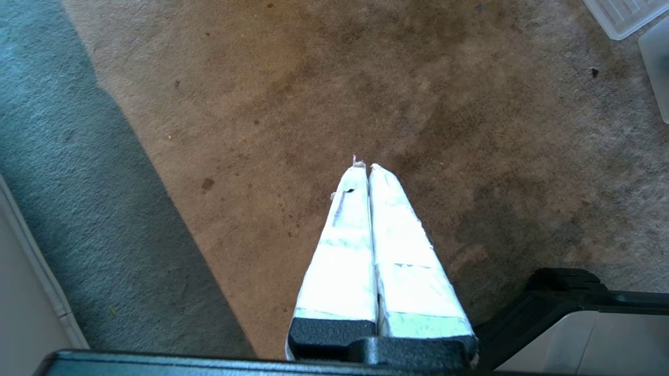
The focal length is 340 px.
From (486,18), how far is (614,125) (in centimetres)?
28.8

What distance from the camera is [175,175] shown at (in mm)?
589

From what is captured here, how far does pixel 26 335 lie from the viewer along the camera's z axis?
369mm

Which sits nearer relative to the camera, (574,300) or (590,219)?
(574,300)

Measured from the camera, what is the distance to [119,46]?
0.599m

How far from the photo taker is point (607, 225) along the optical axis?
57.2cm

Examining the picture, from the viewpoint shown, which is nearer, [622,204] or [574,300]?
[574,300]

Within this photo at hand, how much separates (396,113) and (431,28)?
6.42 inches

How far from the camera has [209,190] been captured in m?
0.587

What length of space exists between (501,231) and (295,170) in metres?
0.368

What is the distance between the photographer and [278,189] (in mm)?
585

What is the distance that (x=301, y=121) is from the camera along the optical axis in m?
0.588

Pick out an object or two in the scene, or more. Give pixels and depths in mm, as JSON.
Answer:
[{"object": "ribbed lid", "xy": [624, 16], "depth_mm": 577}]

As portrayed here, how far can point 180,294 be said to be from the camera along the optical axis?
0.584 m

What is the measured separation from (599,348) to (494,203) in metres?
0.250

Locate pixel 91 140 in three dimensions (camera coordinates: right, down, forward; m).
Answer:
(-0.432, -0.099, 0.594)

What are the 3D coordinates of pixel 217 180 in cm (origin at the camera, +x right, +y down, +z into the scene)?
(-20.5, -2.7, 58.8)

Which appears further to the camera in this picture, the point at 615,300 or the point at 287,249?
the point at 287,249
